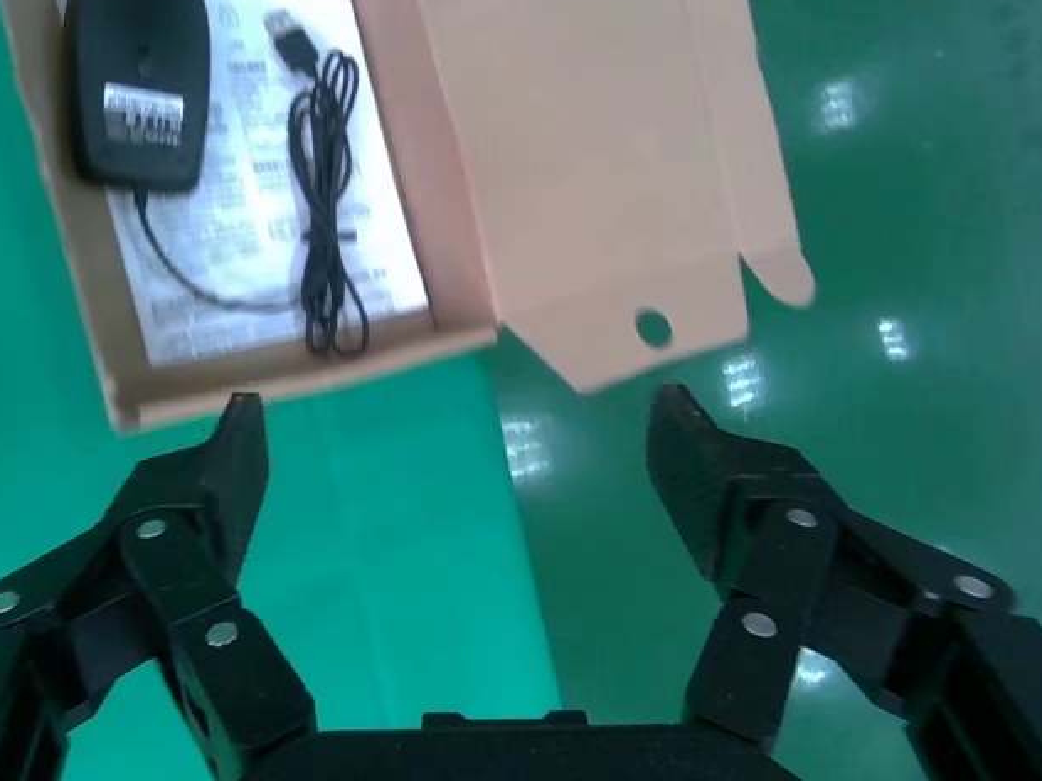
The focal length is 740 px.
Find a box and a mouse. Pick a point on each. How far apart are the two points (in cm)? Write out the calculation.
Box: at (573, 100), depth ≈ 38.7 cm
Mouse: at (137, 14), depth ≈ 29.9 cm
Gap across the image ≈ 19.8 cm
Depth gap = 38.7 - 29.9 = 8.8 cm
Distance = sqrt(gap across the image^2 + depth gap^2) = sqrt(19.8^2 + 8.8^2) = 21.7 cm
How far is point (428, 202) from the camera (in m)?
0.37
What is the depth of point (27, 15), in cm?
30.1
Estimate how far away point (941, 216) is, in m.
0.54
